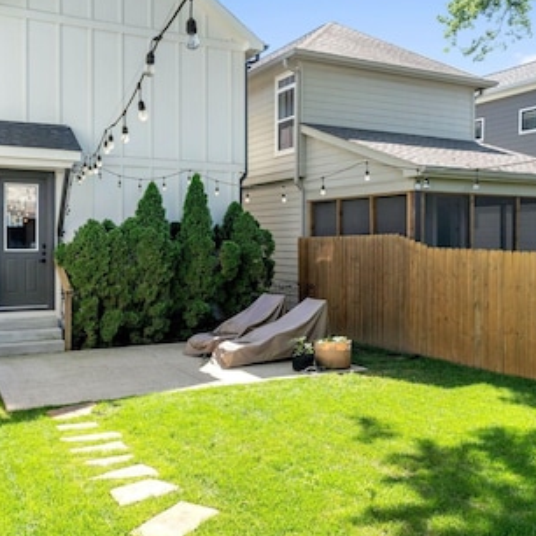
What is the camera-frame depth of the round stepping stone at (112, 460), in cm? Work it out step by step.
Edge pixels: (85, 464), (133, 457)
Real span across the line of sight ~ 38.2 cm
Span in pixels = sqrt((133 - 85)**2 + (464 - 457)**2) = 49 px
Focal length ~ 620 px
Distance = focal length * real span / span in pixels = 620 * 38.2 / 49 = 483.3 cm
